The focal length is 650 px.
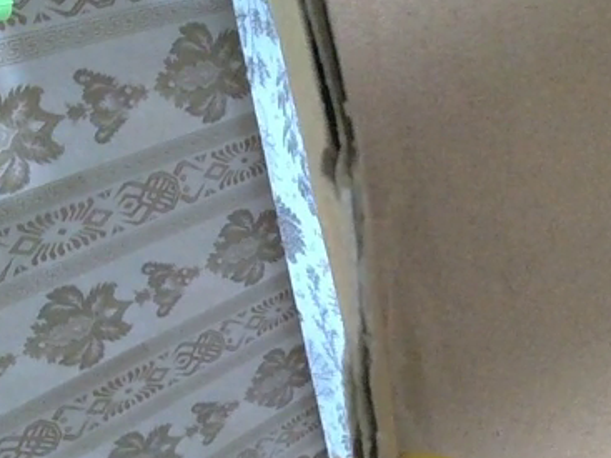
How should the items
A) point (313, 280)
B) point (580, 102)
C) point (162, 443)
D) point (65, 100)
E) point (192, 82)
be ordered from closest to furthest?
point (580, 102), point (65, 100), point (192, 82), point (313, 280), point (162, 443)

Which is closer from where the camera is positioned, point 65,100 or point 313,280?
point 65,100

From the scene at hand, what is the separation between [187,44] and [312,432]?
394 mm

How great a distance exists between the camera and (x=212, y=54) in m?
0.458

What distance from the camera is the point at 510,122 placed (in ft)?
0.316

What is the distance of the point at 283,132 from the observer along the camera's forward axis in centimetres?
45.1

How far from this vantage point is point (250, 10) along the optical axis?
0.420 meters

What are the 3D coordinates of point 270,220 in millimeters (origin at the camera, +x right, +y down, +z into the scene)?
(-27, -7, 532)

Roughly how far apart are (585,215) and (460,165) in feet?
0.082

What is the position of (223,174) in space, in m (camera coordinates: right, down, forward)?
(-0.059, -0.040, 0.494)

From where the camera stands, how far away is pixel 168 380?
531 millimetres

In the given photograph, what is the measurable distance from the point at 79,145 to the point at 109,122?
0.024 m

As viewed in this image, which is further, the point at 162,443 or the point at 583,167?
the point at 162,443

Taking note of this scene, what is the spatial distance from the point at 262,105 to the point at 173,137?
0.064 meters

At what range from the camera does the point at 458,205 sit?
9.5cm

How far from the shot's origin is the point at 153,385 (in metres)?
0.524

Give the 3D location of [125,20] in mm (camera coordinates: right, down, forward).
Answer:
(-110, -128, 420)

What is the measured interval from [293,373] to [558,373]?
51.6 cm

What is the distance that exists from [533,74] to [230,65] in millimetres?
393

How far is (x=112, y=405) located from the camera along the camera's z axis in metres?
0.508

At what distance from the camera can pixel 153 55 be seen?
0.437 meters

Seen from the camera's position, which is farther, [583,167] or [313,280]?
[313,280]

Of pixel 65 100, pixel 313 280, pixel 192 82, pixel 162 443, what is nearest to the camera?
pixel 65 100
